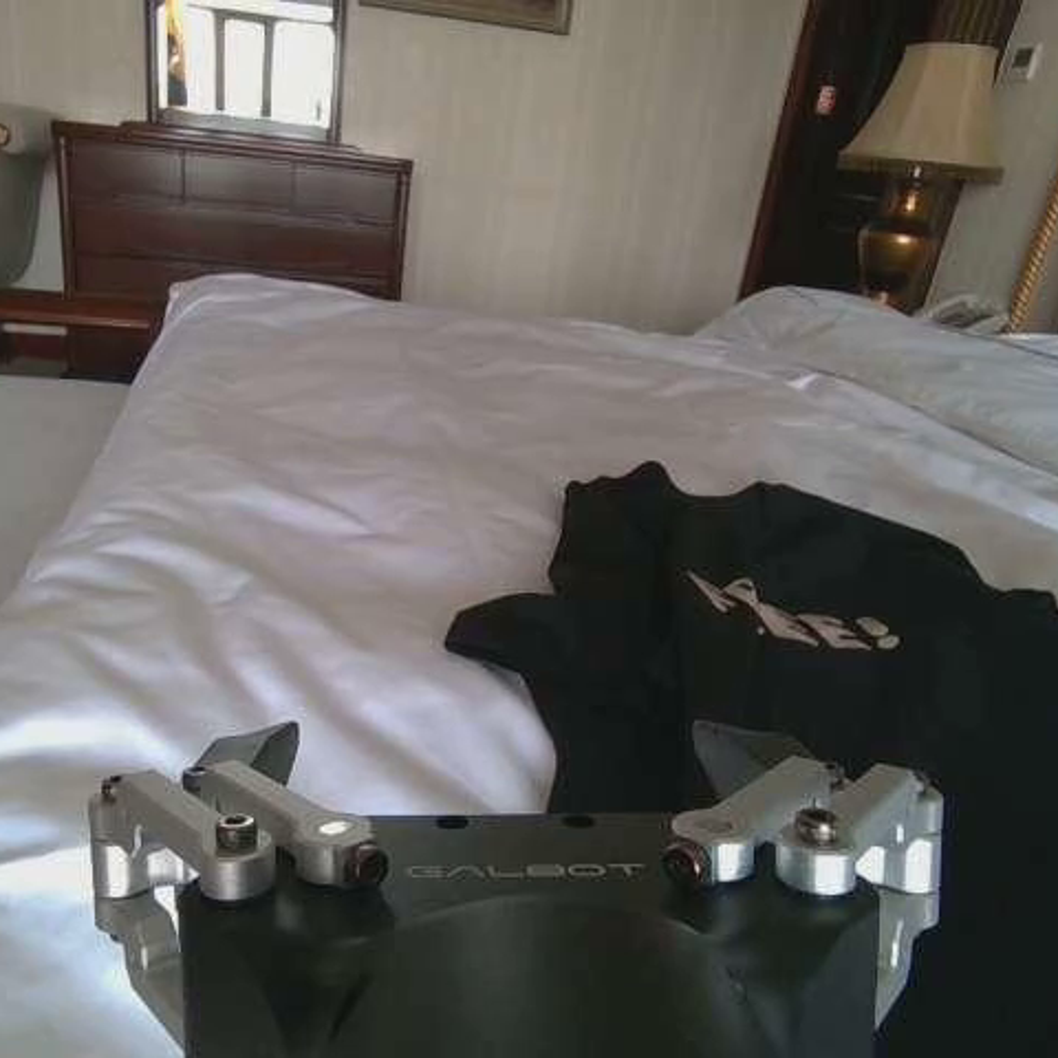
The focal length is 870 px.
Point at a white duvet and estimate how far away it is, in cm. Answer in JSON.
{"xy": [331, 468], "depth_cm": 75.0}
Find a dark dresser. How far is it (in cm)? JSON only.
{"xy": [166, 208], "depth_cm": 289.9}
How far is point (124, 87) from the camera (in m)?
3.145
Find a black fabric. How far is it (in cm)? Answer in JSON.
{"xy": [772, 607], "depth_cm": 60.4}
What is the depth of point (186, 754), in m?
0.397
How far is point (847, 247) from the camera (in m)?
3.542
